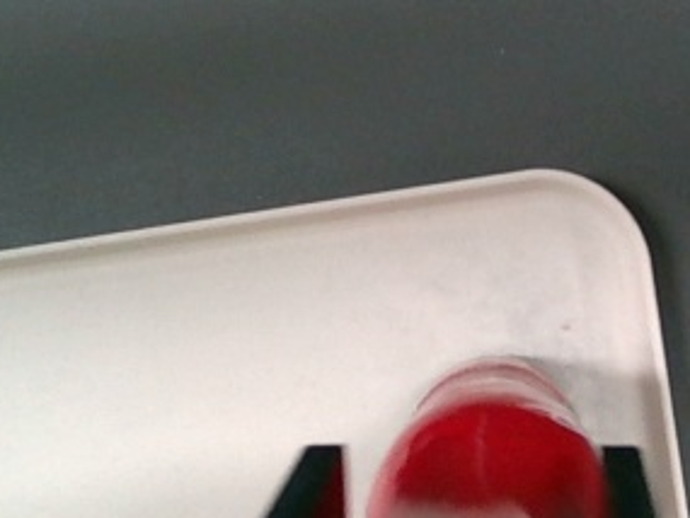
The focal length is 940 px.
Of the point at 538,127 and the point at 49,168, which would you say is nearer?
the point at 538,127

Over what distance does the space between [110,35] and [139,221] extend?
68mm

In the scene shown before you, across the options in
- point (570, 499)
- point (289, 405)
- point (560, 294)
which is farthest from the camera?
point (289, 405)

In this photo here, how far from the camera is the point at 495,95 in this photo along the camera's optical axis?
0.993 feet

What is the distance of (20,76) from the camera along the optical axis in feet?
1.154

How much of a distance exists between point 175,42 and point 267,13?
0.112 feet

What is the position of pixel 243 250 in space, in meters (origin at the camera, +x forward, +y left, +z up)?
(0.322, 0.032, 0.003)

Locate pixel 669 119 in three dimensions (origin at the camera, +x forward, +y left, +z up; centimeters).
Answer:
(28.6, -10.4, 4.5)

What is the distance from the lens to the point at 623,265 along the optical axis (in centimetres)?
28.6

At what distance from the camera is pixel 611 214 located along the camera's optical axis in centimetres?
28.7

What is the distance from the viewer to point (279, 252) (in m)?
0.318

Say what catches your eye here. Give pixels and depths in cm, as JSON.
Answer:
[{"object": "bottle", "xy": [485, 499], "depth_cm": 14.1}]

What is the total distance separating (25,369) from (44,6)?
0.128 meters

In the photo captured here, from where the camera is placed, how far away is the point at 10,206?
0.349 m

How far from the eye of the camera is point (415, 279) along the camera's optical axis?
0.305 meters

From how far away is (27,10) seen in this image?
1.156ft

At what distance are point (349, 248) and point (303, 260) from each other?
1.6 cm

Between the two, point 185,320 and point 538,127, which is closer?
point 538,127
